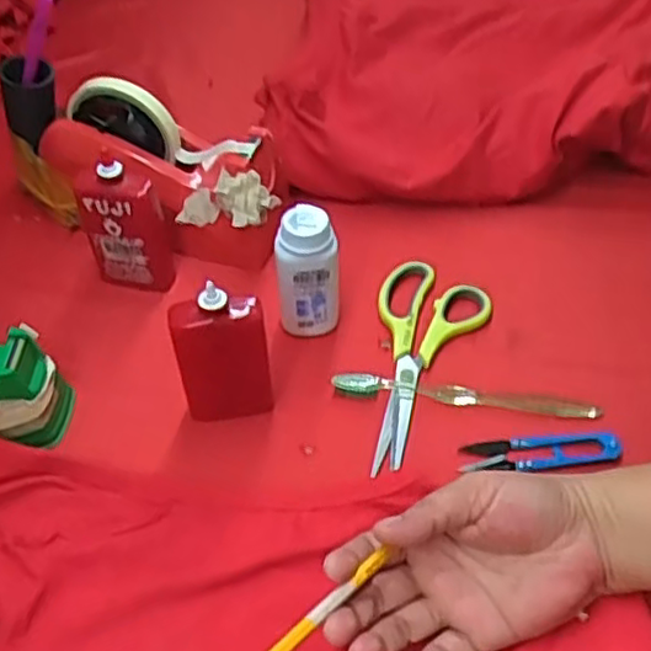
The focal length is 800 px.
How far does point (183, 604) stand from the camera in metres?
0.46

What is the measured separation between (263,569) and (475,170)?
0.36 metres

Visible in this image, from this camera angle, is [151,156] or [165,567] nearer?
[165,567]

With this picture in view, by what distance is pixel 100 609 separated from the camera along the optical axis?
45.6cm

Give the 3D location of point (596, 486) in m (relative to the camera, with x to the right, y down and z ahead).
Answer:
(0.154, 0.092, 0.452)

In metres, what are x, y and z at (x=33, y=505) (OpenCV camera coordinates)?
(-0.180, 0.111, 0.497)

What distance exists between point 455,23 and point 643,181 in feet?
0.78

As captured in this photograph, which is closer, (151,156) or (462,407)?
(462,407)

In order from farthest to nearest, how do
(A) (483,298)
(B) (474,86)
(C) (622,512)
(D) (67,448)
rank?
(B) (474,86), (A) (483,298), (D) (67,448), (C) (622,512)

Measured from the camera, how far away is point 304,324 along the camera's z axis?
22.83 inches

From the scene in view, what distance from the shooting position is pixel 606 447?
1.716 ft

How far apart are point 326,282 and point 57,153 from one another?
0.800 feet

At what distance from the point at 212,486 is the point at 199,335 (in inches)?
4.09

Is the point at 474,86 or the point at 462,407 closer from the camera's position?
the point at 462,407

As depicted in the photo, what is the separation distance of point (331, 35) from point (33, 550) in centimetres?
49.3

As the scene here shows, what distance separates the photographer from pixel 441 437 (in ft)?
1.75

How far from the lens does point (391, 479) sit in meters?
0.50

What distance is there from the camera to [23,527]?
48.7 centimetres

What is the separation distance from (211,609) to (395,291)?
270 millimetres

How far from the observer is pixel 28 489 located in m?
0.50

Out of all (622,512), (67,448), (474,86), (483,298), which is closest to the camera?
(622,512)

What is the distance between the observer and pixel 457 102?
0.71 metres

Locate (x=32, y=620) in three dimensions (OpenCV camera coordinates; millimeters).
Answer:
(-164, 166, 451)
